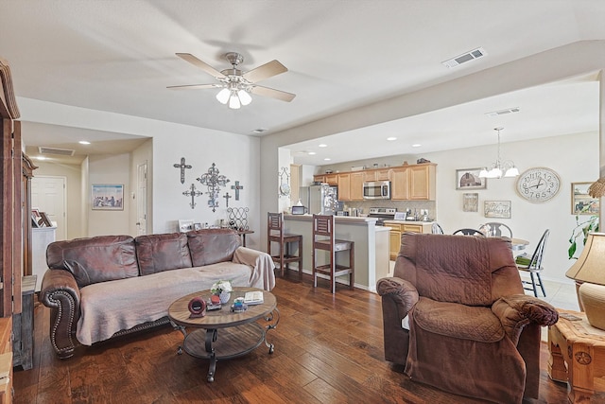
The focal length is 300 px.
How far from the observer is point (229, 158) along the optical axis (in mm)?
5559

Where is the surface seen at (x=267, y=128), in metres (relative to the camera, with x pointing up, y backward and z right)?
(1.27, -5.23, -0.61)

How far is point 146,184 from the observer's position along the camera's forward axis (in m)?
5.02

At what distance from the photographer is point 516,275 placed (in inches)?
90.9

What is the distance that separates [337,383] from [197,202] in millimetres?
3872

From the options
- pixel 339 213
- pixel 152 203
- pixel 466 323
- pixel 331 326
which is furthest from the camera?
pixel 339 213

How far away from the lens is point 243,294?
2738 mm

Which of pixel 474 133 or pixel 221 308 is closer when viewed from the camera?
pixel 221 308

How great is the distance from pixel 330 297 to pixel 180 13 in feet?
11.3

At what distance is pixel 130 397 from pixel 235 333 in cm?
93

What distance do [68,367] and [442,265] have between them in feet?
10.2

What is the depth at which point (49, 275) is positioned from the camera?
279 cm

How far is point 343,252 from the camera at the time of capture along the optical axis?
4750mm

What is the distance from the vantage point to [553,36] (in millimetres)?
2344

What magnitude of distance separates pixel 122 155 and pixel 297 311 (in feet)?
17.0

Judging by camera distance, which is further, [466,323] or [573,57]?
[573,57]

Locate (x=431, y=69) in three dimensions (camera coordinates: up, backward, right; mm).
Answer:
(1281, -2938, 1249)

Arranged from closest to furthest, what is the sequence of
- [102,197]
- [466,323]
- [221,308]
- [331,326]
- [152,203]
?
[466,323]
[221,308]
[331,326]
[152,203]
[102,197]

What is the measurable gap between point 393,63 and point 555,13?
1155mm

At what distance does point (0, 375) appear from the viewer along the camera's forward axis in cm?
114

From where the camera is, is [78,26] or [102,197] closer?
[78,26]

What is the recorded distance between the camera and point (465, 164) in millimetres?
6176

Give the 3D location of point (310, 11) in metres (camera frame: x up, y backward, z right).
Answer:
(1.28, -2.05, 0.05)
